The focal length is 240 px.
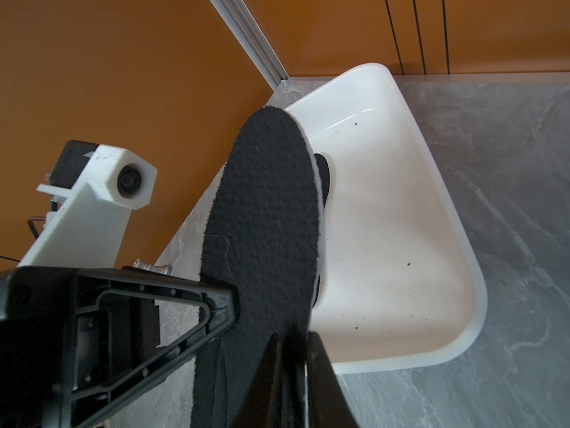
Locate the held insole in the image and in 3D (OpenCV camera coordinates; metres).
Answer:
(262, 222), at (-0.011, 0.004, 0.116)

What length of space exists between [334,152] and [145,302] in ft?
1.085

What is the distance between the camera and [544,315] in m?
0.190

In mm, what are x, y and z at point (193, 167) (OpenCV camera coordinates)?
(-218, -104, 583)

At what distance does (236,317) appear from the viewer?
12.1cm

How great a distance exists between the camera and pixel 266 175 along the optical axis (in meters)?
0.118

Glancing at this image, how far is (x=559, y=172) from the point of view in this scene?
221 mm

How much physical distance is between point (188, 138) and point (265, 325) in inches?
21.16

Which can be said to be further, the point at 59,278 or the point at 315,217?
the point at 59,278

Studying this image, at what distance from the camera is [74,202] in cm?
14.4

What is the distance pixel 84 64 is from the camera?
1.385 ft

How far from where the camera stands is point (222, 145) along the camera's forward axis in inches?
23.95

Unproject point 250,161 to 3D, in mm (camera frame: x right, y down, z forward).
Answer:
(-18, -27, 130)

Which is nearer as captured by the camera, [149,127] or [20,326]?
[20,326]

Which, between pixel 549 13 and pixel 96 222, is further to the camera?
pixel 549 13

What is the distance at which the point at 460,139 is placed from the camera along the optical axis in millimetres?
289

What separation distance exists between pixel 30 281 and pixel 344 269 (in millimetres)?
270

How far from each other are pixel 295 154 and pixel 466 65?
386mm

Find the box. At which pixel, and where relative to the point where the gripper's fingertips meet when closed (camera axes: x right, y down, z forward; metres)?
[385, 229], offset (0.120, -0.031, 0.196)
